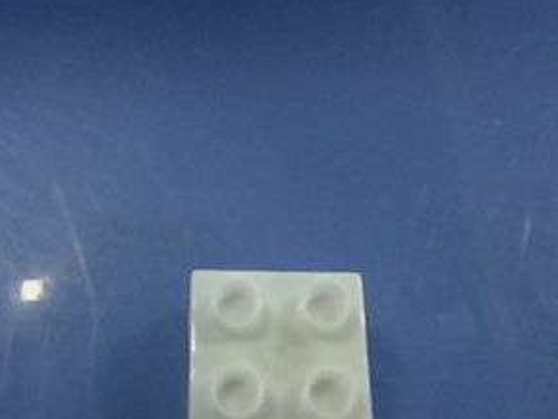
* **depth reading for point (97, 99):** 20 centimeters.
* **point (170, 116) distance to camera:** 20 centimeters.
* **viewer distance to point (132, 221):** 19 centimeters.
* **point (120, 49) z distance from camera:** 21 centimeters.
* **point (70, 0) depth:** 21 centimeters.
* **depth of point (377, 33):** 22 centimeters.
